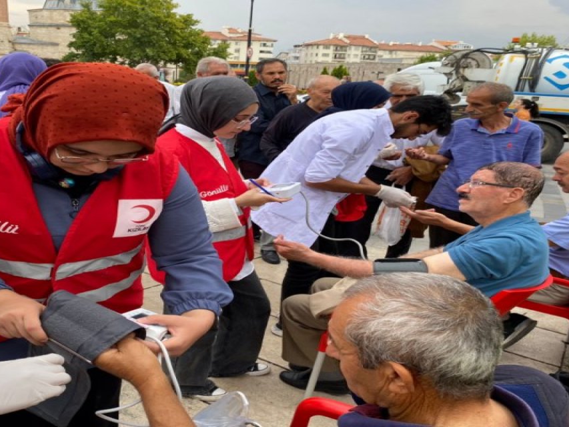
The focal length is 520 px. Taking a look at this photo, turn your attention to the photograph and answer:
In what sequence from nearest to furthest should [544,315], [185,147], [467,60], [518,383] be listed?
[518,383] → [185,147] → [544,315] → [467,60]

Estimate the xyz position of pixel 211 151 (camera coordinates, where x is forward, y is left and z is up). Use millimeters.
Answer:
(2385, 344, 288)

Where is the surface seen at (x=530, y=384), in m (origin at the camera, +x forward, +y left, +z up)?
(1.44, -0.64, -0.45)

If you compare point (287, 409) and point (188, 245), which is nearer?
point (188, 245)

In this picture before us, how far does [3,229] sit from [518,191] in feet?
7.15

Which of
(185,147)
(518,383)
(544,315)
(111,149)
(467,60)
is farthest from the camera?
(467,60)

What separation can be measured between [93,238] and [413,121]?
2642 mm

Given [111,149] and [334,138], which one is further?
[334,138]

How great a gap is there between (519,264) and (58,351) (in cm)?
204

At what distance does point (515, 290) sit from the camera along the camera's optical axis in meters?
2.44

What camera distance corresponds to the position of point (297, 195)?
327 centimetres

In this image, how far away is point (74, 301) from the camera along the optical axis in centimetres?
110

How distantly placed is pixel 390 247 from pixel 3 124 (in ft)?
12.2

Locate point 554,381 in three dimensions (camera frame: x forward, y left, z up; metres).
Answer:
(1.48, -0.72, -0.46)

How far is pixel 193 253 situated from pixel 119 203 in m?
0.30

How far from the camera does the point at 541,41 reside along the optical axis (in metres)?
67.1

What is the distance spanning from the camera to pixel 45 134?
1.14m

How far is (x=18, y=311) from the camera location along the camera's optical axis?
111 cm

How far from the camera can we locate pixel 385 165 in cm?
446

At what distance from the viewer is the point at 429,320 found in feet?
3.81

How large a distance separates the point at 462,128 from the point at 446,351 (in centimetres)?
331

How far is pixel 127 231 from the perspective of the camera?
52.9 inches

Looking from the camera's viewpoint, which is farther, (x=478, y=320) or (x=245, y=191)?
(x=245, y=191)
